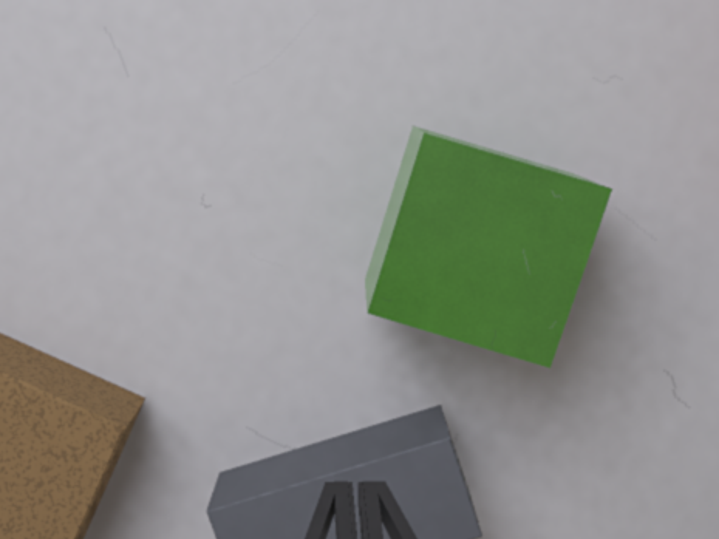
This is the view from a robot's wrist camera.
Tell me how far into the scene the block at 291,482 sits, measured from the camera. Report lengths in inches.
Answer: 11.8 inches
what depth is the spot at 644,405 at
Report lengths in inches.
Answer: 12.9 inches
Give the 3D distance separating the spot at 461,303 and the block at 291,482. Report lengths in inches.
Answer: 2.9 inches
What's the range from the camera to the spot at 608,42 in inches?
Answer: 12.2 inches
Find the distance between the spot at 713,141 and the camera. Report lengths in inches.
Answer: 12.4 inches
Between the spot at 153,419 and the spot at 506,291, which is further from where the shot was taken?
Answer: the spot at 153,419
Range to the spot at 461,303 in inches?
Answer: 10.8 inches
